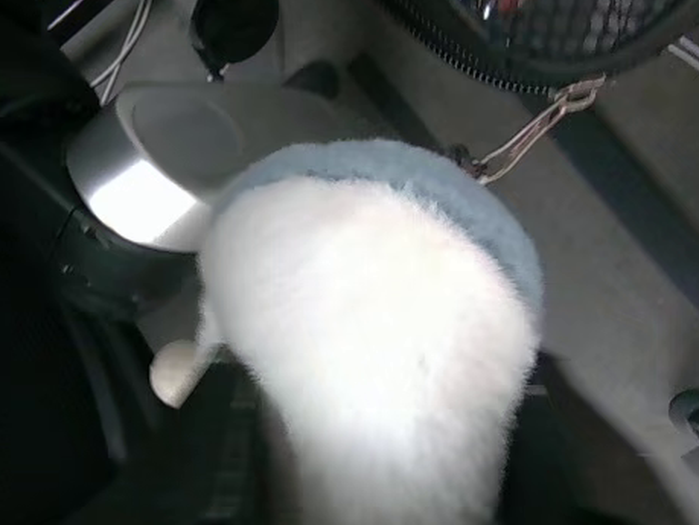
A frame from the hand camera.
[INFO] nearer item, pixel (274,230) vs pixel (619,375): Pixel (274,230).
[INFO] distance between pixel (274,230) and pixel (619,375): 30 in.
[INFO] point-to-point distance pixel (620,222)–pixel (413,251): 29 in.
